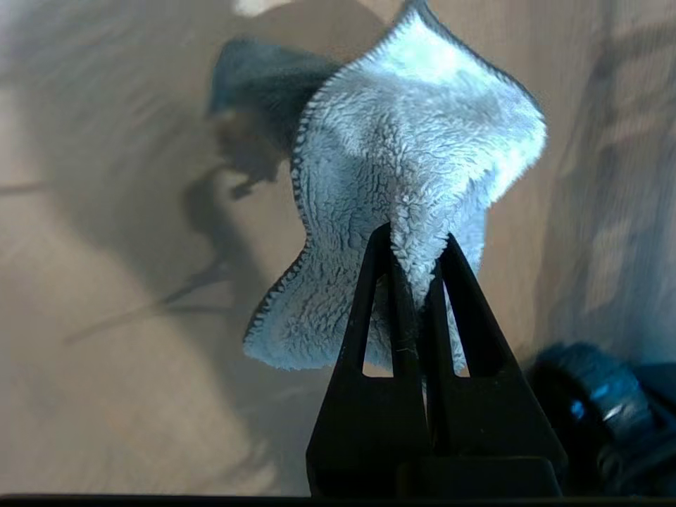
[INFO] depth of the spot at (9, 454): 41.0 centimetres
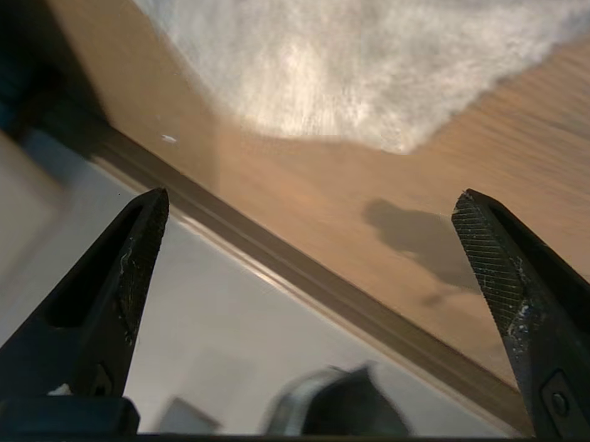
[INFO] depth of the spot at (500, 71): 19.3 centimetres
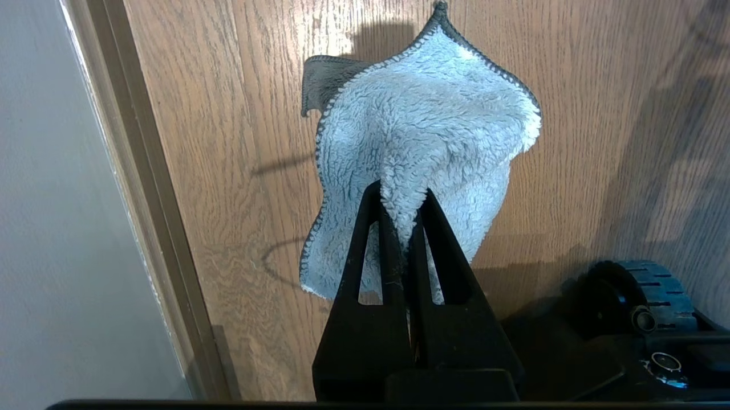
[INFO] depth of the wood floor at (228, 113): 46.0 centimetres
